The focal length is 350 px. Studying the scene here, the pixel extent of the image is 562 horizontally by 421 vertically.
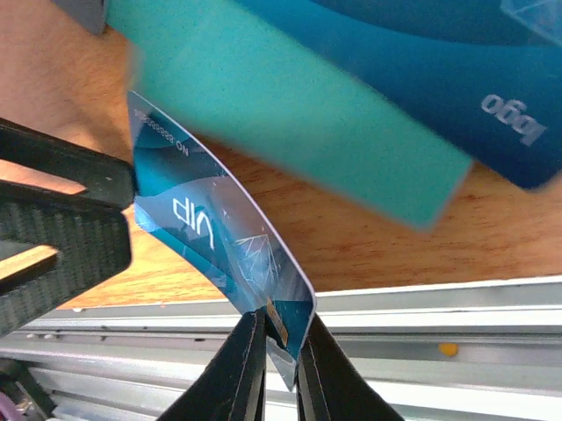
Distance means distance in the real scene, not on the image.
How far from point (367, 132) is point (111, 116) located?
0.277 feet

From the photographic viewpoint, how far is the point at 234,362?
6.5 cm

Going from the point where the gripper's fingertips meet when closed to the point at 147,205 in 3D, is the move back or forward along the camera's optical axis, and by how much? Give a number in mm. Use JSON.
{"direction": "forward", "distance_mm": 24}

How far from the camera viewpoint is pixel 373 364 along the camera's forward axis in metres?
0.121

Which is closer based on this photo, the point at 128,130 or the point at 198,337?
the point at 128,130

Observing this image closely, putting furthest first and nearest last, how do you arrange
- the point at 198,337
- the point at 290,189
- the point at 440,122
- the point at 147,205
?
the point at 198,337, the point at 147,205, the point at 290,189, the point at 440,122

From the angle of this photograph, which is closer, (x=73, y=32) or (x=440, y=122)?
(x=440, y=122)

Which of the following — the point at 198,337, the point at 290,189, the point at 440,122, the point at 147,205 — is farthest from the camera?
the point at 198,337

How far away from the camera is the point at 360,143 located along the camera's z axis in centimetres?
8.3

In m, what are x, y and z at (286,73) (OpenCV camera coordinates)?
(0.002, -0.032, 0.082)

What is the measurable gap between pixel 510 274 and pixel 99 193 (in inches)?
4.87

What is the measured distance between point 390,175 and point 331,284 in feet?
0.135

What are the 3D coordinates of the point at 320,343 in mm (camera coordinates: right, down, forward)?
(9, 29, 73)

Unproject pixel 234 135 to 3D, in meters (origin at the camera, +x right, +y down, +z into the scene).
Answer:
(-0.012, -0.020, 0.097)

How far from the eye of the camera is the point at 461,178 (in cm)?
7.7

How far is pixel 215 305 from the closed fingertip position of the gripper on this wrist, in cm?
7.2

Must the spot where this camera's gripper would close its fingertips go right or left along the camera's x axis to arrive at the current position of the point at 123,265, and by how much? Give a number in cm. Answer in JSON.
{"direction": "left", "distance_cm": 3.8}

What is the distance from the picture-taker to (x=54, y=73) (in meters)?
0.117

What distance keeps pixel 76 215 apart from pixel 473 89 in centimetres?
8.6

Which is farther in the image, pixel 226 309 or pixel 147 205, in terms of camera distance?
pixel 226 309

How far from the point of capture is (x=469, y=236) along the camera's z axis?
0.083 meters

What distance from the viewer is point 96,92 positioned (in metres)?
0.113

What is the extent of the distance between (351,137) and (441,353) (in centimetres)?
8.5

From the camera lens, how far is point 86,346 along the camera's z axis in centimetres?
22.2

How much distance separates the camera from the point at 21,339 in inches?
11.00

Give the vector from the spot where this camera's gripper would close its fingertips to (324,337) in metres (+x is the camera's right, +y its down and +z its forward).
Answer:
(0.009, -0.006, -0.020)

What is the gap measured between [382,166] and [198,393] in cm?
6.2
